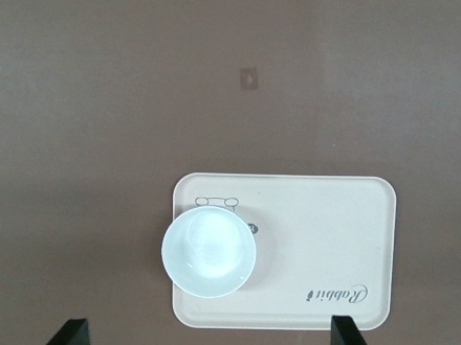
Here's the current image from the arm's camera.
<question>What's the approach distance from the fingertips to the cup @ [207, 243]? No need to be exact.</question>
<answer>15 in</answer>
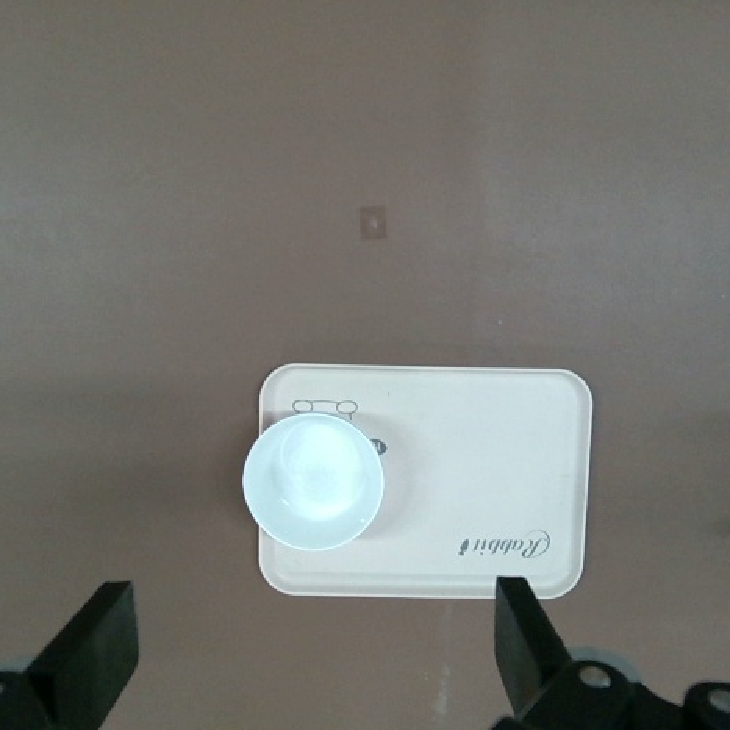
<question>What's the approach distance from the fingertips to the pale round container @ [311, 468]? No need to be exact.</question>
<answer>15 in</answer>
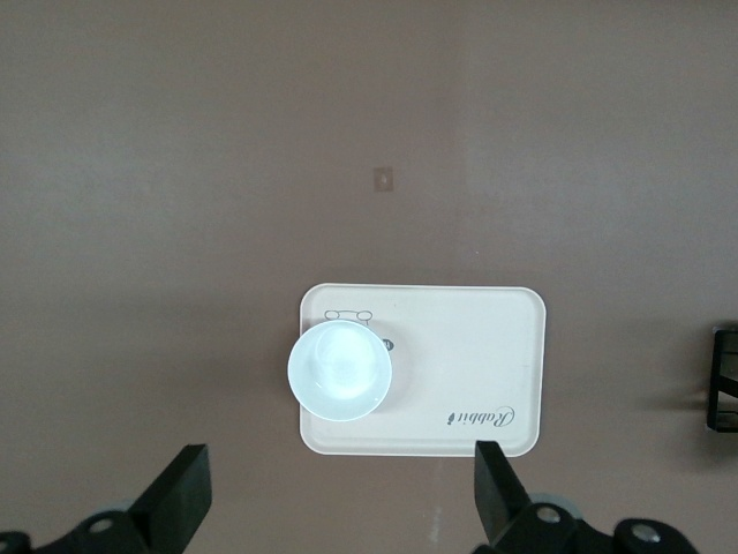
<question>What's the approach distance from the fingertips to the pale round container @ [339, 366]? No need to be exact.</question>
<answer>15 in</answer>
